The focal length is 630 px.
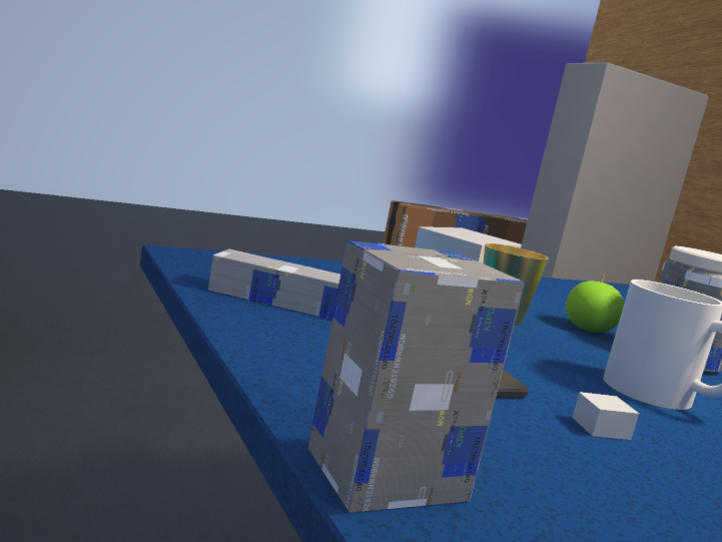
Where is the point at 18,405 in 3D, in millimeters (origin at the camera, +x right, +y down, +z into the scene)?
(-870, 341, 1582)

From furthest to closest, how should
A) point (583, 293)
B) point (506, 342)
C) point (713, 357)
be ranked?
point (583, 293)
point (713, 357)
point (506, 342)

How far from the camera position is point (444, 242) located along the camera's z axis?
0.876 metres

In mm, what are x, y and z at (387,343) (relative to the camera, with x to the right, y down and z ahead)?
(12, 34, 295)

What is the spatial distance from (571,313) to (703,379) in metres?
0.161

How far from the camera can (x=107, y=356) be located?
197.6 cm

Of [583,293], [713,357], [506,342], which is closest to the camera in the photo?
[506,342]

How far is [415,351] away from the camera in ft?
0.995

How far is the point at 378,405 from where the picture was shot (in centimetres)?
30.3

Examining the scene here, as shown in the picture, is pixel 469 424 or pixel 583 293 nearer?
pixel 469 424

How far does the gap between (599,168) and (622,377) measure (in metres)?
1.259

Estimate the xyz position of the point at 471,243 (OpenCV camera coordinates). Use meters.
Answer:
(0.149, -0.036, 0.849)

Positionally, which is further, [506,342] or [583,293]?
[583,293]

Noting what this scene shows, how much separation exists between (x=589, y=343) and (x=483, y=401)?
0.452m

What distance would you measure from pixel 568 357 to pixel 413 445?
0.392 m

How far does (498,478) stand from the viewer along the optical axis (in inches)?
14.90

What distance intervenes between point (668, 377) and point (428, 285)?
364 mm

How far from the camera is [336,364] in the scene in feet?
1.119

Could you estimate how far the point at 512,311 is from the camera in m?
0.321

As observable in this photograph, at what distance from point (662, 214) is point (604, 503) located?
1.712 m

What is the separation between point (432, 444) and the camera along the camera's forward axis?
324 millimetres

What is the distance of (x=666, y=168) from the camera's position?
6.015ft
